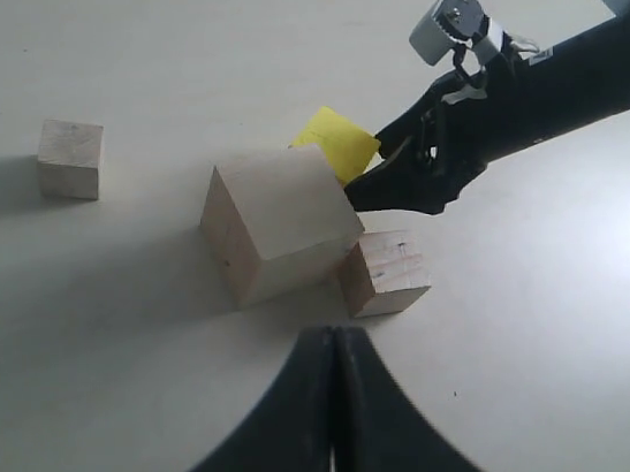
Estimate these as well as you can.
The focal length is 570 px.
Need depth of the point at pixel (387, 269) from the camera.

41.5 cm

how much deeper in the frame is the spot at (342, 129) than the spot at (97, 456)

11.0 cm

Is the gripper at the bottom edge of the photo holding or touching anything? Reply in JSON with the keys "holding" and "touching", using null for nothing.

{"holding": null, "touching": null}

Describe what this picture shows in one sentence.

Several plain wooden blocks and a yellow one sit on a pale surface, with a black robotic arm reaching in from the upper right and a dark gripper at the bottom edge.

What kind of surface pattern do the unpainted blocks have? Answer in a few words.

Faint wood grain

